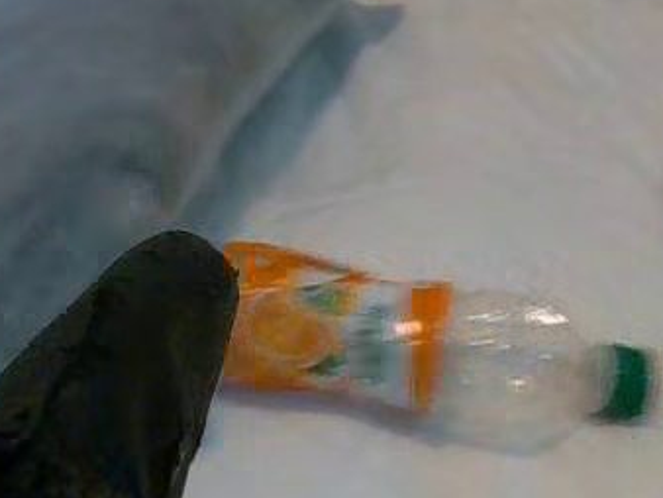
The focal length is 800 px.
Question: Please determine whether point (108, 416) is closer to the camera than point (338, 426). Yes or no?
Answer: yes

Question: Report the depth value at point (95, 314). Report lengths in mm.
Answer: 79 millimetres

Question: What distance separates point (328, 444) from the camera, in mm?
Answer: 318 millimetres

